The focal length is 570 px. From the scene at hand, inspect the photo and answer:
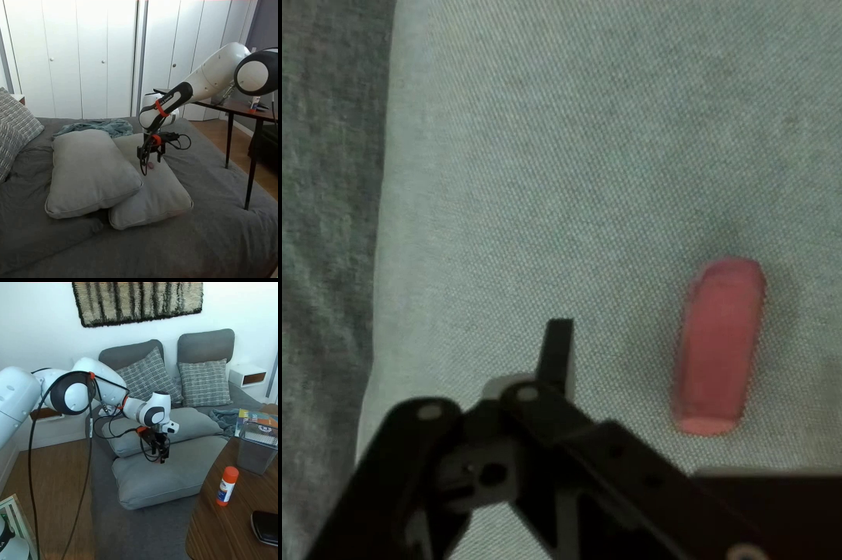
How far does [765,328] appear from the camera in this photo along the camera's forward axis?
179 mm

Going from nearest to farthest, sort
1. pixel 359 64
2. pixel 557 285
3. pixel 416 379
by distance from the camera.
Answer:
pixel 557 285
pixel 416 379
pixel 359 64

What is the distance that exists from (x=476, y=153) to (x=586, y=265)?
0.163 ft

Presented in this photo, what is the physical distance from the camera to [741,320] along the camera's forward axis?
0.170 m

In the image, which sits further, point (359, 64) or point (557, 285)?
point (359, 64)

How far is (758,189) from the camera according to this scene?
0.169m

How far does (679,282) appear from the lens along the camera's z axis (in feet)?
0.583

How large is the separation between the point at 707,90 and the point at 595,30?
0.037 m

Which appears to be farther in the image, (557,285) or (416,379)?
(416,379)

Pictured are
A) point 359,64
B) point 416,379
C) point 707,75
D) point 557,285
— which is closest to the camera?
point 707,75

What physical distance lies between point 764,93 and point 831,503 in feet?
0.392

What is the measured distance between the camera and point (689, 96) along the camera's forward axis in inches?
6.51

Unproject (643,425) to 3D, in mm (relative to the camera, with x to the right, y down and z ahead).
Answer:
(28, 49, 192)

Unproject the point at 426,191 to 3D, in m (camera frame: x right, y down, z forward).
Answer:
(-0.045, -0.030, 0.196)

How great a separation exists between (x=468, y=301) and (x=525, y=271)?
24mm

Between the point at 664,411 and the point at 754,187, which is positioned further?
the point at 664,411

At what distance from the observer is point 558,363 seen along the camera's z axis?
13.3 cm

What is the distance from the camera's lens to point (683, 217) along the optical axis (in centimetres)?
17.3

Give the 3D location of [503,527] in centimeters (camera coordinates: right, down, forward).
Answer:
(-2.1, 9.1, 21.1)

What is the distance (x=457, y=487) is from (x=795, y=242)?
0.122 meters

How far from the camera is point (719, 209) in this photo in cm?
17.1

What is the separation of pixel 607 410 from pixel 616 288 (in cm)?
4.3

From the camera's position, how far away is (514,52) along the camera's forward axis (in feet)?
0.565
